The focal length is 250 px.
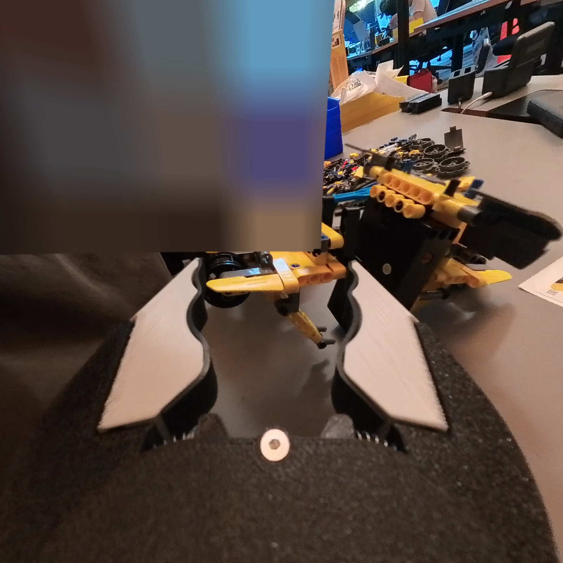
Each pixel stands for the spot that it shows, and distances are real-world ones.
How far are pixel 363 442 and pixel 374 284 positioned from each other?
69 mm

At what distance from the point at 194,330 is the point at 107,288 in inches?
9.04

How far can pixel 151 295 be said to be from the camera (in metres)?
0.305

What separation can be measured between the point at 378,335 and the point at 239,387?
174mm

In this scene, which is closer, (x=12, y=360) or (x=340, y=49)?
(x=12, y=360)

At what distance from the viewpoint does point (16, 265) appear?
0.573ft

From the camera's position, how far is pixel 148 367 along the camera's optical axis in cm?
7.2

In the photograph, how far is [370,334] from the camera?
8.4 centimetres

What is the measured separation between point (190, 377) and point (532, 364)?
8.22 inches

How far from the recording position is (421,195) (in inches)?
5.34

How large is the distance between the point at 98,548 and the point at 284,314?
0.124 metres

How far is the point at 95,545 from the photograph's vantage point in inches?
1.53

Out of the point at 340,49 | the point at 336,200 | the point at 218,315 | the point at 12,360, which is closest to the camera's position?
the point at 12,360

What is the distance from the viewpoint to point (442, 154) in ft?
1.306

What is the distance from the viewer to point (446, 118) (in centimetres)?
53.5

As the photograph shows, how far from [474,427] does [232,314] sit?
266 mm

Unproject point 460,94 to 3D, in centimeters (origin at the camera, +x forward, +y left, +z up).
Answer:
(56.8, -39.5, 41.2)

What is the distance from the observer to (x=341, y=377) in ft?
0.233

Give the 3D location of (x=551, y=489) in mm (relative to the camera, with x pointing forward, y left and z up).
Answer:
(122, -130, -101)

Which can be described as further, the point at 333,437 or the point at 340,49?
the point at 340,49

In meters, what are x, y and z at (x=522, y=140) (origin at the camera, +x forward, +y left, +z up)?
(0.366, -0.343, 0.200)

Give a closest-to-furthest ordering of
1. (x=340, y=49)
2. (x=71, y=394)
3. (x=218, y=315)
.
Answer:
1. (x=71, y=394)
2. (x=218, y=315)
3. (x=340, y=49)

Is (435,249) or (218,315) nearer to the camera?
(435,249)
